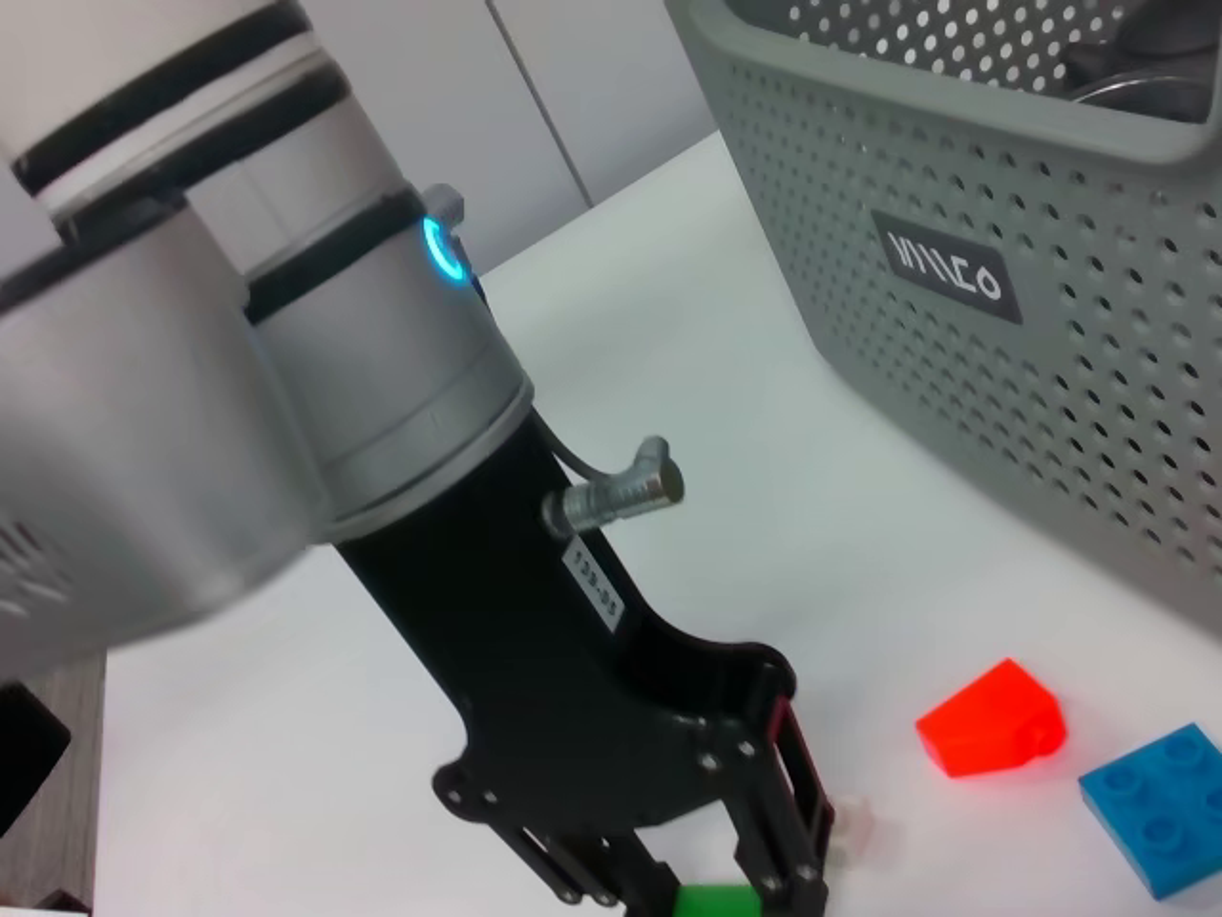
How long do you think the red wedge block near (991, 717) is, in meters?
0.034

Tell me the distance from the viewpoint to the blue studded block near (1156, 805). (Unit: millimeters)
265

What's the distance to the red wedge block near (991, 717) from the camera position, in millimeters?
294

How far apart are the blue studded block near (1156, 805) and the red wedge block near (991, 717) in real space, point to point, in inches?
1.7

